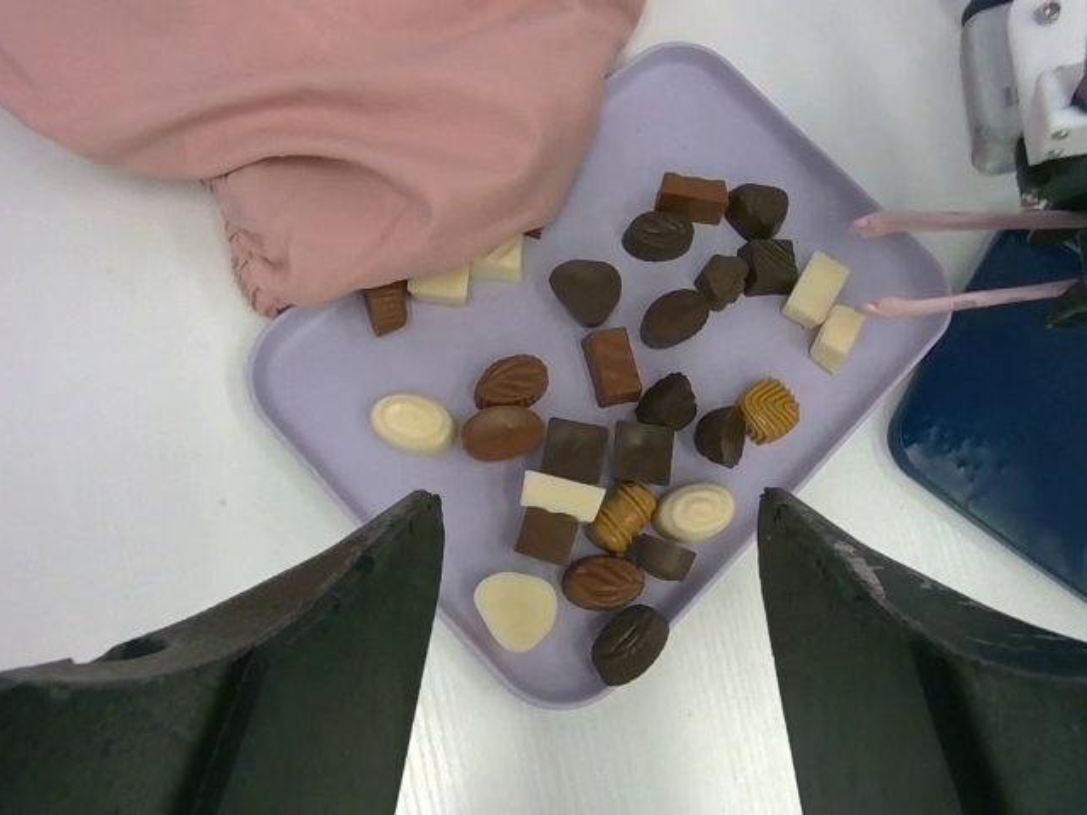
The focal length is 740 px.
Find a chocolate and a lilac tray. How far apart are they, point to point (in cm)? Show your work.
Chocolate: at (658, 236), depth ≈ 36.6 cm
Lilac tray: at (688, 123), depth ≈ 40.2 cm
Difference in the image plane ≈ 7.4 cm
Depth difference = 40.2 - 36.6 = 3.6 cm
Total distance = √(difference in the image plane² + depth difference²) = √(7.4² + 3.6²) = 8.2 cm
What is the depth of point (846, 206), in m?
0.404
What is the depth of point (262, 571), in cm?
30.9
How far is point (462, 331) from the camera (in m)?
0.348
